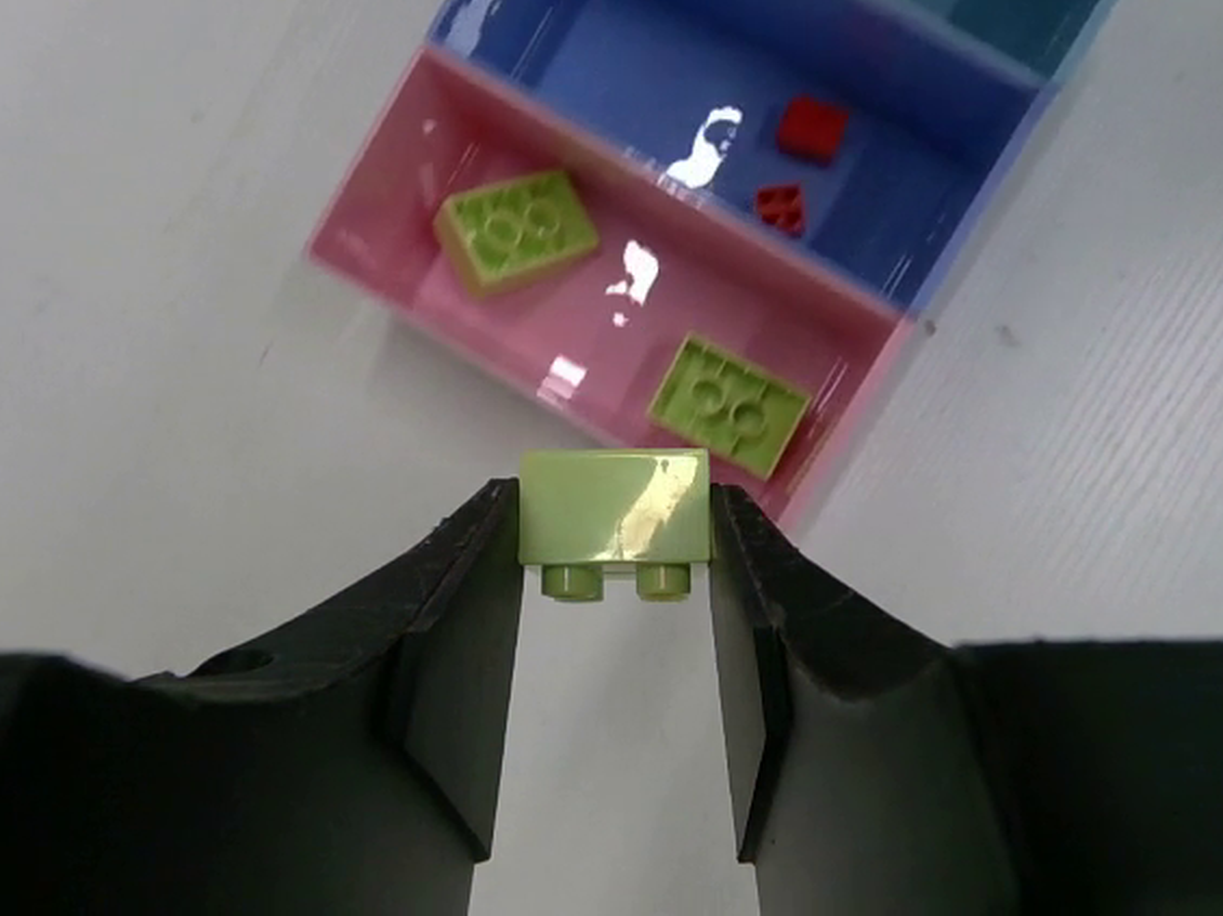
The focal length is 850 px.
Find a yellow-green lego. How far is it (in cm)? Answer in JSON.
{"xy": [514, 232], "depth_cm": 29.6}
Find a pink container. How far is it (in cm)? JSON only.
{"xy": [585, 341], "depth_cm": 31.6}
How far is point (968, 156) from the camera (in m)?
0.291
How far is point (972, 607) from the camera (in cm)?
30.6
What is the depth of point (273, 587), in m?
0.330
